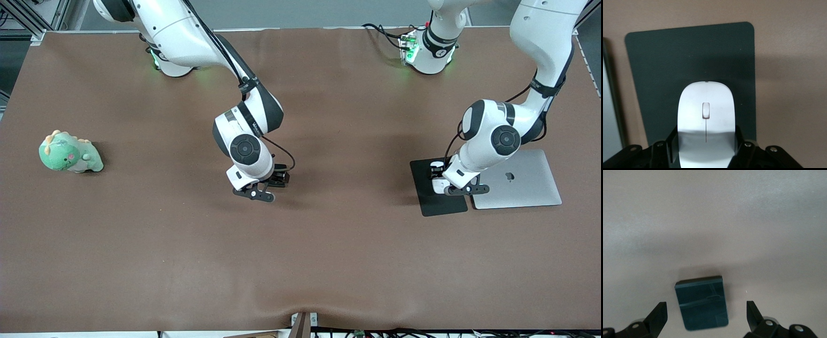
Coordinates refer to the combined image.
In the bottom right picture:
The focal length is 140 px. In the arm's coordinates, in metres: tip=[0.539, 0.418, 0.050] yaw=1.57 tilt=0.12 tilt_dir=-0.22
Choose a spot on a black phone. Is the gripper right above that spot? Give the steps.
Black phone: pixel (701, 303)
Where the gripper would land: (708, 290)
Offset right in the picture ≈ -0.011 m
Offset up in the picture ≈ -0.020 m
Picture right, in the arm's axes = (cos(yaw), sin(yaw)) = (cos(1.57), sin(1.57)) = (0.001, 1.000)
Picture up, in the arm's axes = (-sin(yaw), cos(yaw)) = (-1.000, 0.001)
Move = offset right × picture right + offset up × picture up = -0.011 × (0.001, 1.000) + (-0.020) × (-1.000, 0.001) = (0.020, -0.011) m
Target = tip + move = (0.539, 0.418) + (0.020, -0.011) = (0.559, 0.407) m
Length of the move = √(0.020² + (-0.011)²) = 0.023 m
Lined up (within 0.02 m)? 0.023 ≥ 0.02, so no
